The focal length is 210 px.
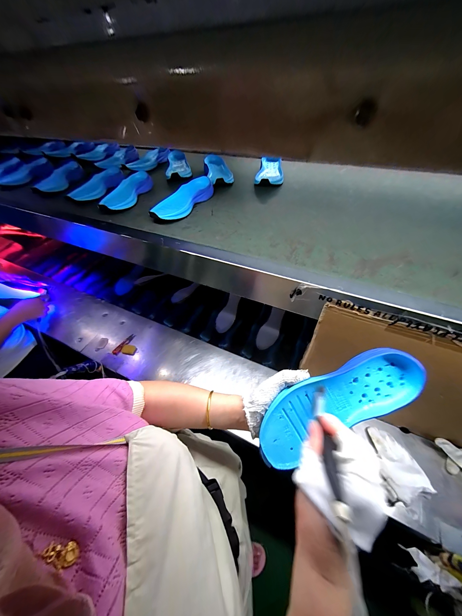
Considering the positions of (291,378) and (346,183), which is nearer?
(291,378)

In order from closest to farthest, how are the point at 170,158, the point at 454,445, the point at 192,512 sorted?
1. the point at 192,512
2. the point at 454,445
3. the point at 170,158

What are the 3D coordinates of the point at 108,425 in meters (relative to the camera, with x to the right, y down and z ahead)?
(-0.138, 0.132, 0.235)

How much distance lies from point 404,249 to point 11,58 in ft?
2.36

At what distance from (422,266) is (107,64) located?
0.60m

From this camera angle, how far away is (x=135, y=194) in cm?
69.1

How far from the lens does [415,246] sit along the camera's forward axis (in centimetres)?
46.5

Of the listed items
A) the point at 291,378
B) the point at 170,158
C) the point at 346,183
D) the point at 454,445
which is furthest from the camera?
the point at 170,158

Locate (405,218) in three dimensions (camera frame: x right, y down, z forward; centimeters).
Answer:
(45.4, -23.3, 54.0)

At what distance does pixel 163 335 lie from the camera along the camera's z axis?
33.77 inches

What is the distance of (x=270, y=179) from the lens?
712mm

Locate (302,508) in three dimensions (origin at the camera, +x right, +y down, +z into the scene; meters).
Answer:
(0.072, 0.203, 0.211)

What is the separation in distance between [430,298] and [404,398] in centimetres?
19.4

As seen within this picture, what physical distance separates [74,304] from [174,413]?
3.125 feet

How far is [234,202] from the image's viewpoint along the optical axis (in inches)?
26.78

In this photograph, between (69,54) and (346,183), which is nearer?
(69,54)

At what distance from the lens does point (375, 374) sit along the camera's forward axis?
0.32 meters

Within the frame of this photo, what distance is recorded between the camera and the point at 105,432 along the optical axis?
0.23 meters

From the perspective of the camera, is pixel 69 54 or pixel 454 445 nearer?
pixel 69 54

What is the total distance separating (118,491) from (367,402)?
33.4 cm

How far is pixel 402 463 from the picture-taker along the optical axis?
0.54 meters

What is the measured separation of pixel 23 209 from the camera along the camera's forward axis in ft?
2.30

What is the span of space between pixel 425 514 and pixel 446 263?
0.59 m
